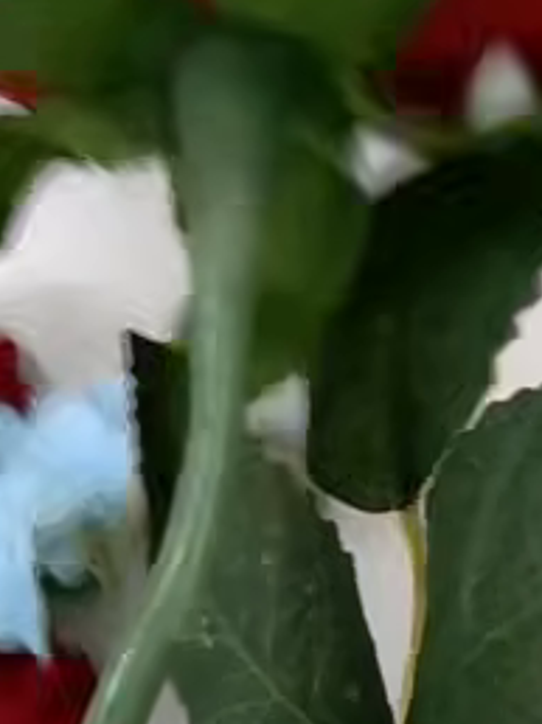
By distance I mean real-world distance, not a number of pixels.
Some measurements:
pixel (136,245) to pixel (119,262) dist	1.2 centimetres
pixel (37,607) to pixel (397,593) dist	14.7 centimetres
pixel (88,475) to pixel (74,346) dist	15.0 centimetres
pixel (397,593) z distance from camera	45.0 centimetres
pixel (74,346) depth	56.5 centimetres
